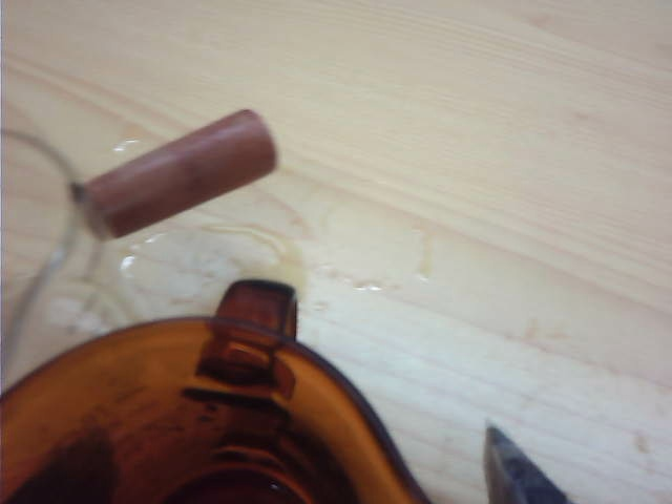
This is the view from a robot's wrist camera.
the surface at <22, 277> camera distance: 14.3 cm
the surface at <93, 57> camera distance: 21.2 cm
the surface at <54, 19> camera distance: 22.9 cm
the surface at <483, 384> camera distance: 13.2 cm
